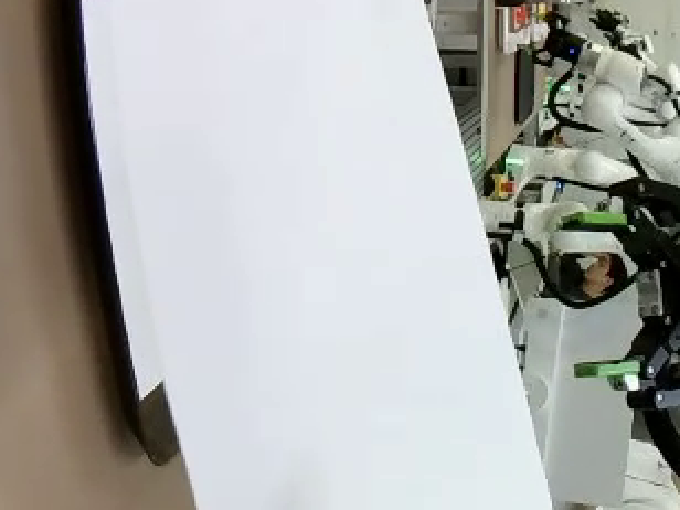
**Question:** Depth reading at the spot at pixel (x=65, y=25)?
**Answer:** Approx. 0.504 meters.

**Question:** which one is more distant the spot at pixel (x=484, y=67) or the spot at pixel (x=27, y=206)
**Answer:** The spot at pixel (x=484, y=67).

**Question:** The spot at pixel (x=506, y=107) further away than the spot at pixel (x=96, y=14)?
**Answer:** Yes.

**Question:** 0.2 meters — is the spot at pixel (x=9, y=349) closer than that to the camera?
**Answer:** No.

**Question:** depth of the spot at pixel (x=62, y=407)
**Answer:** Approx. 0.525 meters.

**Question:** The spot at pixel (x=27, y=206) and the spot at pixel (x=9, y=349): distance?
**Answer:** Approx. 0.090 meters.

